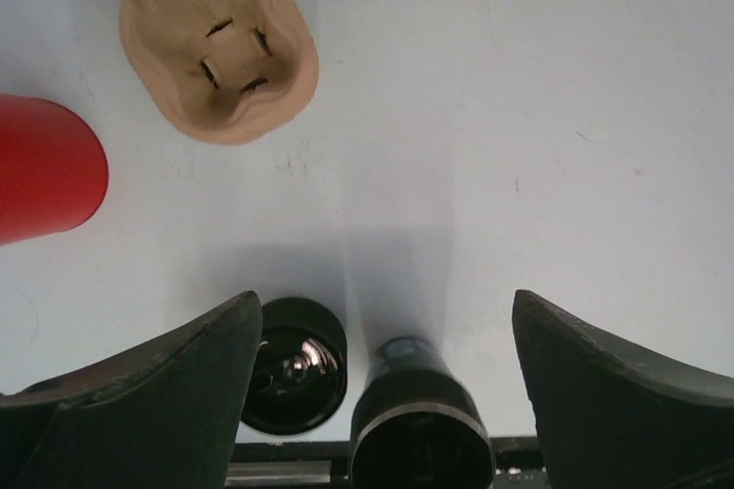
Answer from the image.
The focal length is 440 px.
Prompt: Which way, right or left in the camera's view, would the red cup move if kicked on the side turned toward the brown pulp cup carrier?
Response: Left.

Prompt: Seen from the camera, to align the gripper with the brown pulp cup carrier, should I move the gripper left or right?
Response: Left.

Prompt: If the gripper slid straight sideways into the red cup, which side of the red cup, as the camera sees it, would not take the hit, right or left?
Response: Left.

